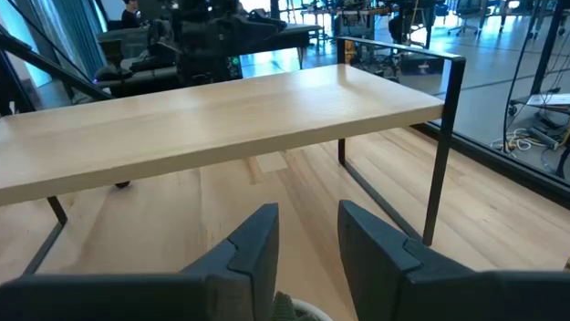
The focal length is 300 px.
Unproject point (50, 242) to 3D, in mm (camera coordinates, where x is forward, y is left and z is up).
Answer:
(353, 284, -99)

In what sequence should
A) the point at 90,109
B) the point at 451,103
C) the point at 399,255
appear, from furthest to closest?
1. the point at 90,109
2. the point at 451,103
3. the point at 399,255

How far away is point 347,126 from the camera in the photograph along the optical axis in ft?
0.689

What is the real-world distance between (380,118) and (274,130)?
0.078 m

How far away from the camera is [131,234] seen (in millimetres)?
353

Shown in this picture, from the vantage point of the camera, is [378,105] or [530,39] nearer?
[378,105]

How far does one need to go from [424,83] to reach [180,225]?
143.16 inches

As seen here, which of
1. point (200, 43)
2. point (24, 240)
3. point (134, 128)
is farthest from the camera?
point (200, 43)

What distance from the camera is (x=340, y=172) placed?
0.433m

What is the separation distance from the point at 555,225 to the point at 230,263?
0.380 m

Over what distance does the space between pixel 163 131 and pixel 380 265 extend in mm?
201

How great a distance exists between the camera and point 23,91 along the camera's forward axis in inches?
23.67

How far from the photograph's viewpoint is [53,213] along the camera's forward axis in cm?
40.8

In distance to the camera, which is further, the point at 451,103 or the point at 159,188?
the point at 159,188

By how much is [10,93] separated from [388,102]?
72.6 centimetres

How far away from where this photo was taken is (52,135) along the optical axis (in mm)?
245

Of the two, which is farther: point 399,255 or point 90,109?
point 90,109

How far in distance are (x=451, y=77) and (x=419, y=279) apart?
20.2cm

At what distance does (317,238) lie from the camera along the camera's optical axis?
31.8 centimetres

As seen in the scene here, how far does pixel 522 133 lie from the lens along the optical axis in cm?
222.5

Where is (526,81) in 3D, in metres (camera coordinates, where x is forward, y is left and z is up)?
(3.141, -2.599, 0.848)

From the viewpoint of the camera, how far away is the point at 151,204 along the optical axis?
0.406 meters

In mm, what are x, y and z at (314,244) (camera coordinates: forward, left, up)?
(311, -31, -89)
